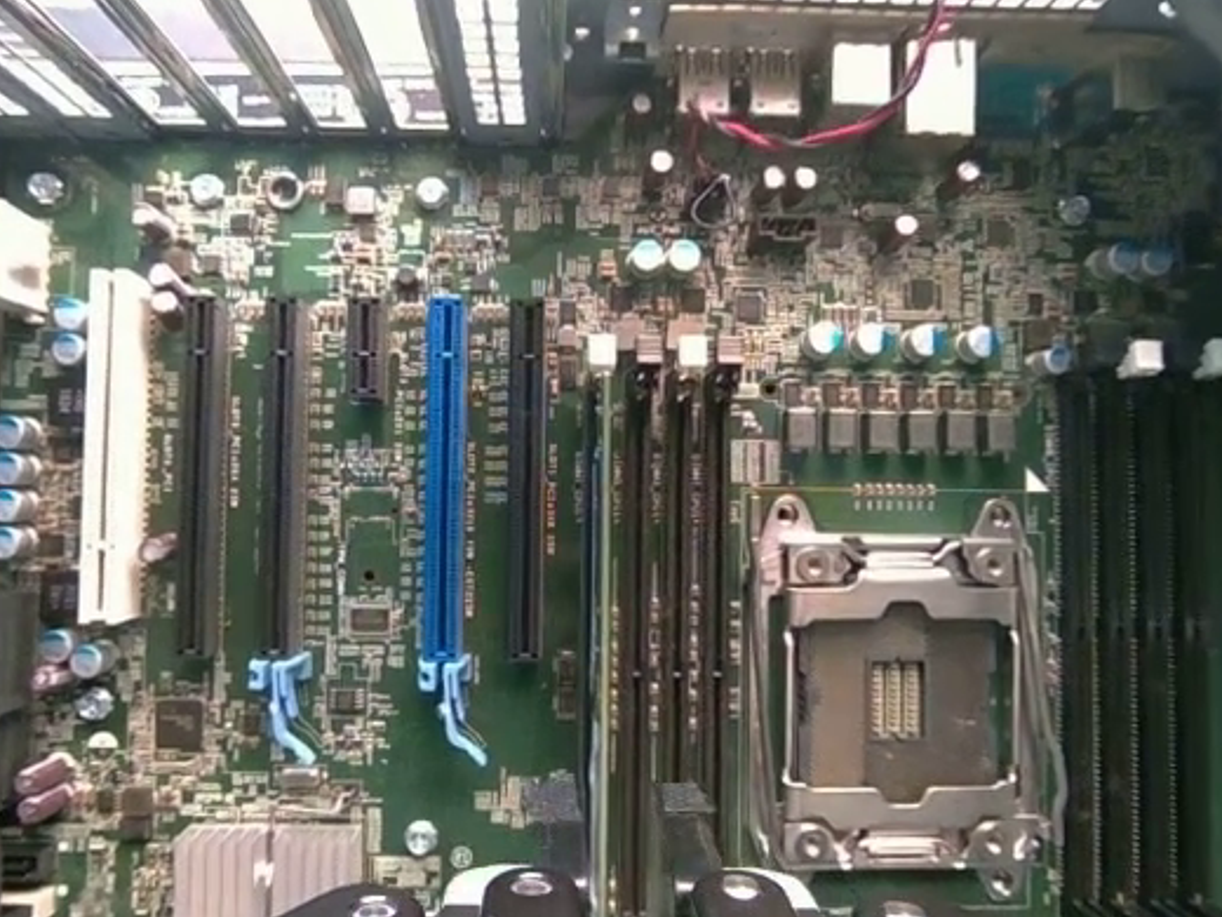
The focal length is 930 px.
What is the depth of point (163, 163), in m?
0.242
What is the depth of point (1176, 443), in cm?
24.3
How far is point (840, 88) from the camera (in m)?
0.219
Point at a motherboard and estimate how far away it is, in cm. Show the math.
Location: (473, 497)
Opposite edges: (6, 565), (1204, 534)
Apparent size = sqrt((1204 - 6)**2 + (565 - 534)**2) = 1198 px
Real size ~ 31.2 cm
Depth = focal length * real size / apparent size = 930 * 31.2 / 1198 = 24.2 cm
